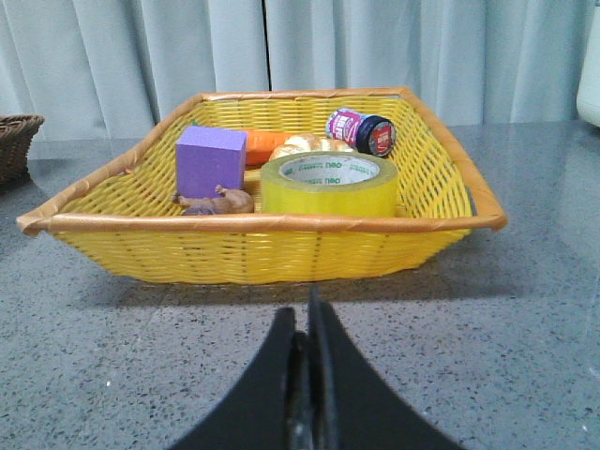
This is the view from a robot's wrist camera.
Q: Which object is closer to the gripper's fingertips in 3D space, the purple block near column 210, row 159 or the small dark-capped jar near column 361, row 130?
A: the purple block
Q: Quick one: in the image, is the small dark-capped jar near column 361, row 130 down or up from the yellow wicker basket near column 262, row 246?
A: up
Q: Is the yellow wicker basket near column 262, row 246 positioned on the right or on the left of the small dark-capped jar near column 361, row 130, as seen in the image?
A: left
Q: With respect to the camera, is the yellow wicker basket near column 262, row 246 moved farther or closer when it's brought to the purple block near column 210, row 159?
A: farther
